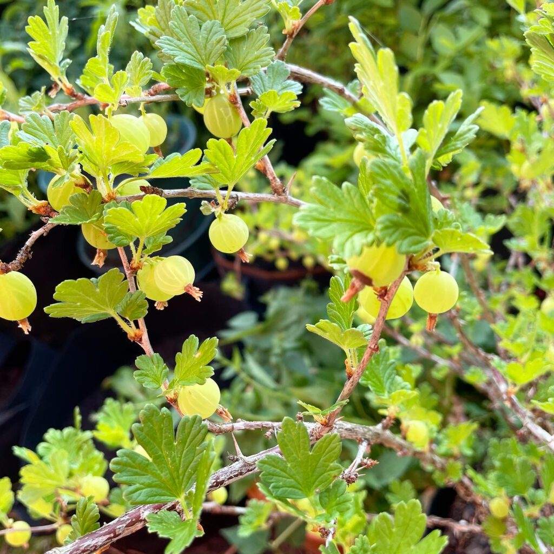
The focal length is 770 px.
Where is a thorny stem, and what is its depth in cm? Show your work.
Location: (365, 356)
Endpoints: (320, 436), (407, 260)
Span in the image = sqrt((407 - 320)^2 + (436 - 260)^2) = 196 px
Real span: about 6.3 cm
Depth = focal length * real span / span in the image = 770 * 6.3 / 196 = 24.8 cm
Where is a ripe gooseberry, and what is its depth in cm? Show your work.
Location: (378, 263)
Endpoints: (346, 261), (403, 266)
Span in the image = sqrt((403 - 346)^2 + (266 - 261)^2) = 57 px
Real span: about 1.6 cm
Depth = focal length * real span / span in the image = 770 * 1.6 / 57 = 21.6 cm
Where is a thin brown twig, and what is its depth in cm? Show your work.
Location: (232, 197)
Endpoints: (118, 197), (304, 202)
Span in the image = sqrt((304 - 118)^2 + (202 - 197)^2) = 186 px
Real span: about 6.7 cm
Depth = focal length * real span / span in the image = 770 * 6.7 / 186 = 27.7 cm
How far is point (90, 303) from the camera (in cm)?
25.6
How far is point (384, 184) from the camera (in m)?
0.21
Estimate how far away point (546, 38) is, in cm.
27.9
